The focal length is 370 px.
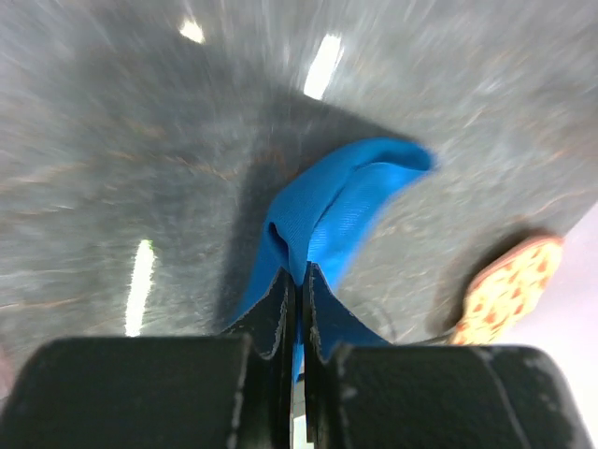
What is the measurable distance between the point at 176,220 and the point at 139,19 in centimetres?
12.2

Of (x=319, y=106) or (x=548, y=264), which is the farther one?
(x=548, y=264)

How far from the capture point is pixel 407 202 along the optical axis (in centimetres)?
36.2

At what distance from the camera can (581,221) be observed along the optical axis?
65.7cm

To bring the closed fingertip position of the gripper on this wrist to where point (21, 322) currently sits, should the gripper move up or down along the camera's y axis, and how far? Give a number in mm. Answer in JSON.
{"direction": "down", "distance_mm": 45}

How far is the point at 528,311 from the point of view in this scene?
624mm

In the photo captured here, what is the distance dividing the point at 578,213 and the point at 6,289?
0.772 metres

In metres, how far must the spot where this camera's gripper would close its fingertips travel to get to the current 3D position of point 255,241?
0.153

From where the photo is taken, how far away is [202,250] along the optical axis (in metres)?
0.275

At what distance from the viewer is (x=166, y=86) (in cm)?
19.2

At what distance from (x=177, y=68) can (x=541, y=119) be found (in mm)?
371

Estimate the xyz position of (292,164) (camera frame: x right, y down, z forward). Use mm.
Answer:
(-8, -45, 264)

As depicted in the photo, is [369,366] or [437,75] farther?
[437,75]

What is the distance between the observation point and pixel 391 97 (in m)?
0.268

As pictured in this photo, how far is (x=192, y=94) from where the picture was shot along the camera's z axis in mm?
201

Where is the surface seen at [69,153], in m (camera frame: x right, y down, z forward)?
(-0.123, -0.038, 0.190)

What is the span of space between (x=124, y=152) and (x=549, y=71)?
370 millimetres

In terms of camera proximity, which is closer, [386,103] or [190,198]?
[190,198]

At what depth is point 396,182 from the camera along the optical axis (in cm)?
29.9

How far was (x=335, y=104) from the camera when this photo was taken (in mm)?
249

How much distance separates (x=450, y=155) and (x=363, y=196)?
121 millimetres

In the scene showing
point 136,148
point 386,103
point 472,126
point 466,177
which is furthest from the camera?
point 466,177

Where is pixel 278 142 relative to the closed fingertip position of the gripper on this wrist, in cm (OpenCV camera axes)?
(-1.6, -7.5, 9.8)

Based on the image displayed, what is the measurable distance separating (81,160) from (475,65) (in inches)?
11.25

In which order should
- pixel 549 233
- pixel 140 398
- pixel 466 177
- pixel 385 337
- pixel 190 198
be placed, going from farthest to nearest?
pixel 549 233 > pixel 385 337 > pixel 466 177 > pixel 190 198 > pixel 140 398

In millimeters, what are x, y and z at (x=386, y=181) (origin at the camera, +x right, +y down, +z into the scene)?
(65, -35, 290)

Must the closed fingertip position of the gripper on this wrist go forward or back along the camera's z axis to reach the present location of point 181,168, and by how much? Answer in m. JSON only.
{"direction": "forward", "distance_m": 0.076}
